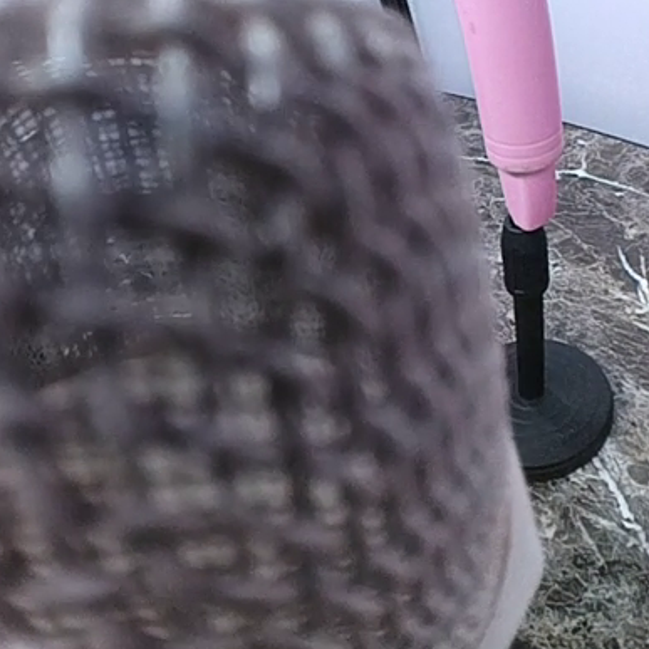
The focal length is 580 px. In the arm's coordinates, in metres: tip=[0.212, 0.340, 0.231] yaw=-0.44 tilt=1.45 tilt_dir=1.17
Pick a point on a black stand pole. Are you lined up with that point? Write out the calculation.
Black stand pole: pixel (562, 393)
Going straight down, the gripper lands: below the image
Error right in the image ≈ 0.136 m
Error up in the image ≈ 0.173 m
Image right, in the arm's axes = (cos(yaw), sin(yaw)) = (cos(-0.44), sin(-0.44)) = (0.905, -0.426)
Image up, in the arm's axes = (-sin(yaw), cos(yaw)) = (0.426, 0.905)
Move = error right × image right + error up × image up = 0.136 × (0.905, -0.426) + 0.173 × (0.426, 0.905) = (0.197, 0.099) m
Target = tip + move = (0.212, 0.340) + (0.197, 0.099) = (0.409, 0.439) m
Length of the move = √(0.197² + 0.099²) = 0.220 m
Lined up (within 0.02 m)? 0.220 ≥ 0.02, so no
